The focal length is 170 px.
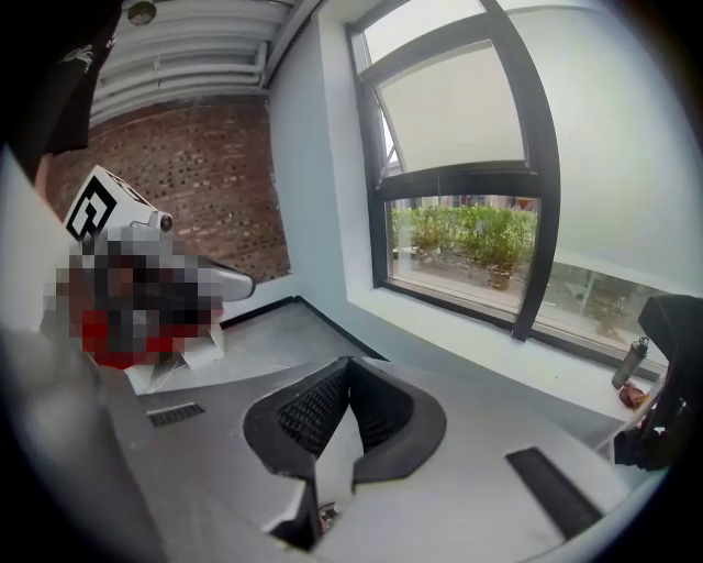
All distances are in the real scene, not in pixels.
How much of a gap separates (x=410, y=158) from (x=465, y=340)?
1013 millimetres

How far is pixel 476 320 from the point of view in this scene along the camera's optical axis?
2.368 ft

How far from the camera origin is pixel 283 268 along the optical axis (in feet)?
6.231

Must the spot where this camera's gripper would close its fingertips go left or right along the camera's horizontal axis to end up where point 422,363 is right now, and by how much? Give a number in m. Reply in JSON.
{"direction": "right", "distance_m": 0.352}

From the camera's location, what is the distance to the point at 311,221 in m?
1.174

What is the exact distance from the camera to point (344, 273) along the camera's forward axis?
40.35 inches

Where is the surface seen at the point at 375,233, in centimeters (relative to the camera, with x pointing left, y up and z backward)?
(-15.3, 29.0, -105.9)

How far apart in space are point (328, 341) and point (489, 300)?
1.124 metres

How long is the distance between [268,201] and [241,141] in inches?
28.84

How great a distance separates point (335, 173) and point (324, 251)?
0.512 metres

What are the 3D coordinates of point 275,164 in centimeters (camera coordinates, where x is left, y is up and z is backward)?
(81.4, 121.2, -147.9)

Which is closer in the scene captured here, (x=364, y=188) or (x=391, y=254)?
(x=364, y=188)

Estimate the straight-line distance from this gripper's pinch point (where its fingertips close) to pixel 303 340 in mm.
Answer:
1354

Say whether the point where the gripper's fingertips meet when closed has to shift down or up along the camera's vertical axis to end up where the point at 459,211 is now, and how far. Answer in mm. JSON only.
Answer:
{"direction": "up", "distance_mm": 391}

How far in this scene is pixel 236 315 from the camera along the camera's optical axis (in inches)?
62.85

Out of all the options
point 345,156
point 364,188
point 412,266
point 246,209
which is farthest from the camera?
point 246,209

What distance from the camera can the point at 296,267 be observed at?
1748 mm

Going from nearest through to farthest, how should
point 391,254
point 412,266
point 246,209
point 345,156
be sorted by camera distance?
point 345,156, point 412,266, point 391,254, point 246,209

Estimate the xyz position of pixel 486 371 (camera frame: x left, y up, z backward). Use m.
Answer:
(-0.503, -0.348, -0.474)

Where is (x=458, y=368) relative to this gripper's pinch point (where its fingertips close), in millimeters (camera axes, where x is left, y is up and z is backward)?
(-450, -324, -464)

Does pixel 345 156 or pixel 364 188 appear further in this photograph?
pixel 364 188

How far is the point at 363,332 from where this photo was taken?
1.063 metres

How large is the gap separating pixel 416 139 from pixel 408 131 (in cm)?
8.3

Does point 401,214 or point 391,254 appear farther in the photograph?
point 391,254

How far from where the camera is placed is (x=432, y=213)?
0.850 m

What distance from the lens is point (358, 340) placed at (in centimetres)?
113.7

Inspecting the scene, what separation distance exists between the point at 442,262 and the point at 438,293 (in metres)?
0.184
